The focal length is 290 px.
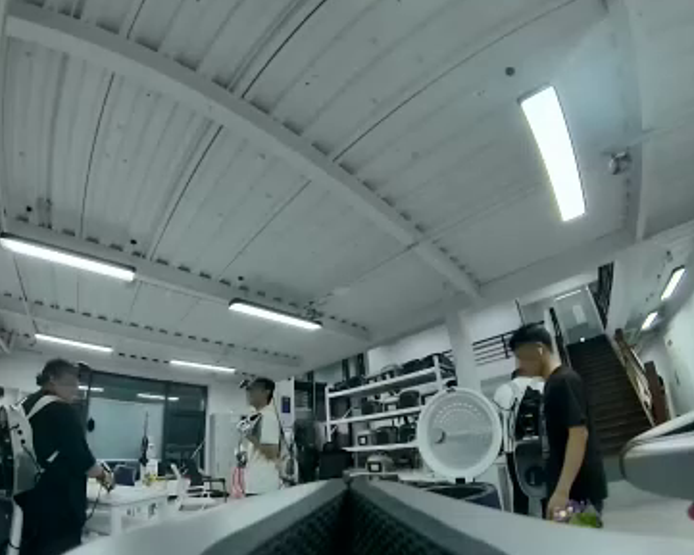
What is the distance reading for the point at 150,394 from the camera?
4559 millimetres

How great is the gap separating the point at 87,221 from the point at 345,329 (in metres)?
3.434

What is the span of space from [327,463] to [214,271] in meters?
2.801

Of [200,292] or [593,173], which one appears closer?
[593,173]

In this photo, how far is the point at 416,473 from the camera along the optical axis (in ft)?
9.438

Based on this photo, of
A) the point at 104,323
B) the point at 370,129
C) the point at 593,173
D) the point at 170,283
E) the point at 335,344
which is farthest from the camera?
the point at 335,344

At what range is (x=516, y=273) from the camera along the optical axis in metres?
3.379

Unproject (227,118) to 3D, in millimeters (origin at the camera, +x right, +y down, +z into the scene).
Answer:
(-627, -884, 1473)

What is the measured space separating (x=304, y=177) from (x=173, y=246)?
4.733ft

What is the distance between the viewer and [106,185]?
185.6 cm

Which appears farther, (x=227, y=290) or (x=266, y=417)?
(x=227, y=290)

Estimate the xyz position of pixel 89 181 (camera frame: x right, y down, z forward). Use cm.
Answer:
(-190.8, -82.2, 178.1)

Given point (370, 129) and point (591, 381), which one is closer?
point (370, 129)

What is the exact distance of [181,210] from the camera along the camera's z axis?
87.49 inches

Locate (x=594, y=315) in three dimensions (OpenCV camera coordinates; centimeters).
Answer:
(592.1, 64.3, 572.9)

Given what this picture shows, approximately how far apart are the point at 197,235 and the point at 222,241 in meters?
0.230

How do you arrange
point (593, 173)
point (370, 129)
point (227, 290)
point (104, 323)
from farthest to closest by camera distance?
1. point (104, 323)
2. point (227, 290)
3. point (593, 173)
4. point (370, 129)

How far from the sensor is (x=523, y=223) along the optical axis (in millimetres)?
2646

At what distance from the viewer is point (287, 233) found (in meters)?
2.613

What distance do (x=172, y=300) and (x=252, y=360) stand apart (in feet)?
7.275

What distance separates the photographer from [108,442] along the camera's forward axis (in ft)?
12.112

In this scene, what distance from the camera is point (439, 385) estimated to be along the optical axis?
3.052 metres

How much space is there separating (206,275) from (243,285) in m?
0.423
